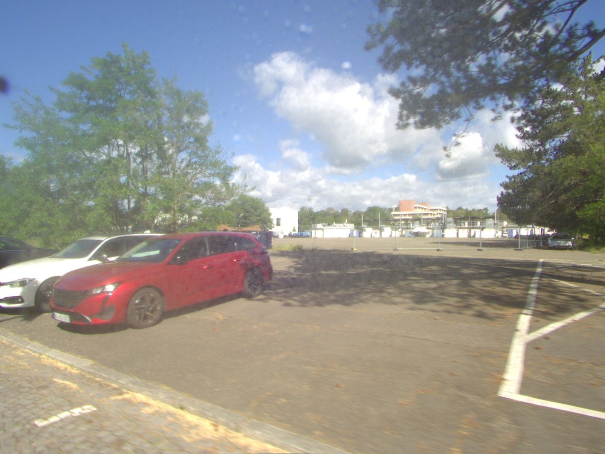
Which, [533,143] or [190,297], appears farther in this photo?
[533,143]

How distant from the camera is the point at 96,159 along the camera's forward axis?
18.3 metres

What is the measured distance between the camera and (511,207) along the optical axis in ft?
143

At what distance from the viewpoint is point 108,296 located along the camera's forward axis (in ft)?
17.5

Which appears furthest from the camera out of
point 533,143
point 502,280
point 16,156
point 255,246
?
point 533,143

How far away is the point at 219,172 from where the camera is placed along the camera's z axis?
22928mm

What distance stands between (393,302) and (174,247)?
4648 millimetres

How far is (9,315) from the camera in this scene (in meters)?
6.76

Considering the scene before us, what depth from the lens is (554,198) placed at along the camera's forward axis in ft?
145

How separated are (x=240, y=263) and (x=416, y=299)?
12.2 ft

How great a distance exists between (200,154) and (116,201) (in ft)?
16.6

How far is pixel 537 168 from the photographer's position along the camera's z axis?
37107 mm

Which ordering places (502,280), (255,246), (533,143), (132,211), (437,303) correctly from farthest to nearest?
(533,143), (132,211), (502,280), (255,246), (437,303)

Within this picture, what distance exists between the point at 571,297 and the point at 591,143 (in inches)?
1452

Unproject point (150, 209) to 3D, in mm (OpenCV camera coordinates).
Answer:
(-7137, -769, 16998)

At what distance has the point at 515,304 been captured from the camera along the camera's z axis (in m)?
7.26

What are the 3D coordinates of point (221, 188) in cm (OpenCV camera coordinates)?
(-451, -203, 2026)

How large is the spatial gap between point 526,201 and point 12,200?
40828mm

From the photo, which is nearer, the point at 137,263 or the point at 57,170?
the point at 137,263

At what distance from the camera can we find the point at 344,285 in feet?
31.1

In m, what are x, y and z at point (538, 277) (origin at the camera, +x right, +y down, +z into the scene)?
(6.53, 1.35, 10.71)

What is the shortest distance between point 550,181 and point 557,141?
21.4ft

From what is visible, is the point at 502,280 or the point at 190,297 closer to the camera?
the point at 190,297
